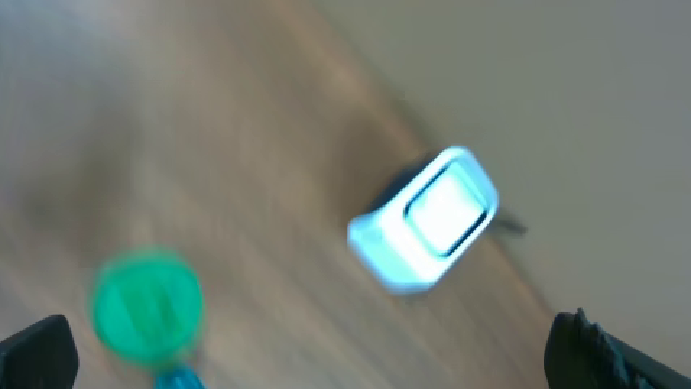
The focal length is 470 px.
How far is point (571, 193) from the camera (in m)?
0.48
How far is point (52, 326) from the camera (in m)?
0.09
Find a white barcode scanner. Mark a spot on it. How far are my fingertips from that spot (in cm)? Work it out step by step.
Where the fingertips would meet: pixel (308, 342), depth: about 9.5 cm
White barcode scanner: pixel (430, 216), depth: about 44.7 cm
Forward = object depth - fingertip depth = 44.7 - 9.5 = 35.2 cm
Right of the fingertips: about 11.2 cm
Down from the fingertips: about 0.4 cm
Total distance = sqrt(forward^2 + right^2 + down^2) = sqrt(35.2^2 + 11.2^2 + 0.4^2) = 36.9 cm
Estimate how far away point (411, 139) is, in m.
0.56
